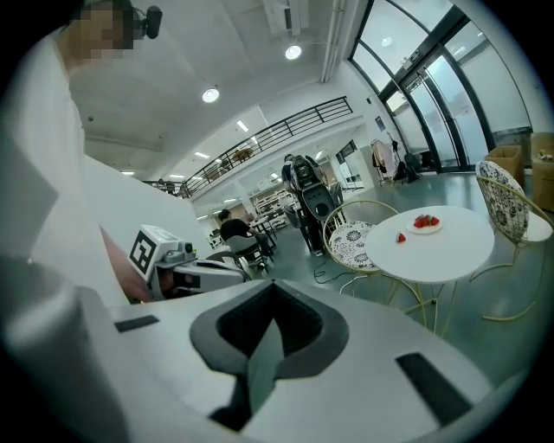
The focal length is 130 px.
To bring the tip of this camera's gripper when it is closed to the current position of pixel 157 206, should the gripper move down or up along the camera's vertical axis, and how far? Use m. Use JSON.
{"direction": "up", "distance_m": 0.315}

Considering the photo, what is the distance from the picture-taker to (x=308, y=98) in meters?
3.808

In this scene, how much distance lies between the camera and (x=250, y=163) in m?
4.603

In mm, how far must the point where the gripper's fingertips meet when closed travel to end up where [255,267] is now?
2480

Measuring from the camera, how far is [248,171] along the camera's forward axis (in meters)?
4.737

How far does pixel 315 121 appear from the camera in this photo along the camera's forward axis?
397.6 cm

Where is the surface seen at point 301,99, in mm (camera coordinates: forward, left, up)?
(3862, -949, 4441)

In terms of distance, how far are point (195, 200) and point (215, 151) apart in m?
2.336

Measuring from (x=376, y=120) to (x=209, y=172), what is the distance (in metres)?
6.463

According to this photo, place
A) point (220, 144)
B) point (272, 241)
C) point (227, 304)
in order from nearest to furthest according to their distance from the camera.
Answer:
point (227, 304) → point (272, 241) → point (220, 144)

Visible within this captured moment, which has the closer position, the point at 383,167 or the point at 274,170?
the point at 383,167

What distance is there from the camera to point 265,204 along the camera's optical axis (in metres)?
4.810

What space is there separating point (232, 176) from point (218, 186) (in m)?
0.769

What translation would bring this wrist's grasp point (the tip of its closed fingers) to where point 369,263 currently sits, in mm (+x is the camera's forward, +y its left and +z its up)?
(466, -484, -178)

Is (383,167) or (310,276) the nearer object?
(310,276)

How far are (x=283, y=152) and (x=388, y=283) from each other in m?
4.669

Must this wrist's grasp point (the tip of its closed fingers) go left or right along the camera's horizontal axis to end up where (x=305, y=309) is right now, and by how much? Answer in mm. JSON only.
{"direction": "right", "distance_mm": 24}

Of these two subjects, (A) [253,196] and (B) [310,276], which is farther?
(A) [253,196]

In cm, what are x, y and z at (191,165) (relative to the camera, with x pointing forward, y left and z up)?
(503.8, 377.6, 236.6)

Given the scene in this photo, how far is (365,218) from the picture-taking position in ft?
7.892

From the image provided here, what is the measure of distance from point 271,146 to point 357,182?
11.665 ft

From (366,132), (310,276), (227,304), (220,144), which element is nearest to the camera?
(227,304)

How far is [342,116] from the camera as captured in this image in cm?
370.3

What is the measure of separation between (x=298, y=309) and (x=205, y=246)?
378.8 cm

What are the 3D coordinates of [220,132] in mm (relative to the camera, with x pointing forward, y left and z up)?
(4489, 2249, 3453)

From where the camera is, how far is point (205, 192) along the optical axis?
5197 millimetres

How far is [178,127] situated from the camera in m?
3.549
